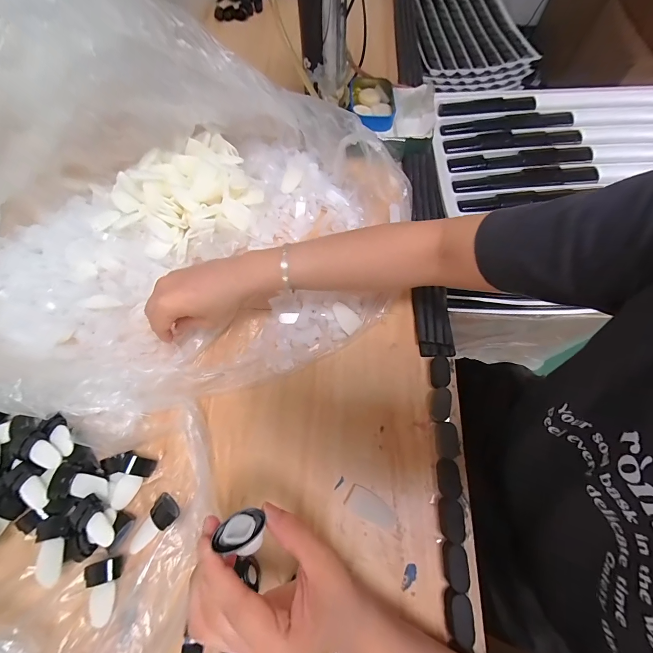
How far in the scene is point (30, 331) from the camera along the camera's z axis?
368 millimetres

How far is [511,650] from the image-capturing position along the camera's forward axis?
375mm

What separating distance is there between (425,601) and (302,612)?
178 mm

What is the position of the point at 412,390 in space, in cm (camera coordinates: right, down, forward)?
(10.3, 7.6, 36.2)

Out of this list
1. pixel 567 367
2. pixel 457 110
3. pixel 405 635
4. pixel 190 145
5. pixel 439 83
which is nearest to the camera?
pixel 405 635

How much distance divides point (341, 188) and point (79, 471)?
0.49 m

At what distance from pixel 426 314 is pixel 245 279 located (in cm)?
22.0

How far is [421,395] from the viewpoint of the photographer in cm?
36.0

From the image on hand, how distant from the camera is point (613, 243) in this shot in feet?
0.66

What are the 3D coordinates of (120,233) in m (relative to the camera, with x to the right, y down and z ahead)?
(-0.283, -0.127, 0.418)

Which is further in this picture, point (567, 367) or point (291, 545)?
point (567, 367)

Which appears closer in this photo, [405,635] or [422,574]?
[405,635]

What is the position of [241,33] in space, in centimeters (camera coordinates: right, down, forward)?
(-20.5, -70.6, 73.3)

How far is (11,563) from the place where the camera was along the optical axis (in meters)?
0.31

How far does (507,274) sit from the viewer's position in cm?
25.9

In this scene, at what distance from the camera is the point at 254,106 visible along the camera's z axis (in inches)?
16.23

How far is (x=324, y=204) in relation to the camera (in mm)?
464

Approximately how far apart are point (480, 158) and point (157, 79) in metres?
0.51

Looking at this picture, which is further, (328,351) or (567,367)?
(328,351)

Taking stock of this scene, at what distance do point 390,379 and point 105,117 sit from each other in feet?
1.64

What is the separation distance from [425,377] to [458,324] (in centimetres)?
44.9

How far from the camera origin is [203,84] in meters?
0.39

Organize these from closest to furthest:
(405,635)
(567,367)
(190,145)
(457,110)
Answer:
1. (405,635)
2. (567,367)
3. (190,145)
4. (457,110)
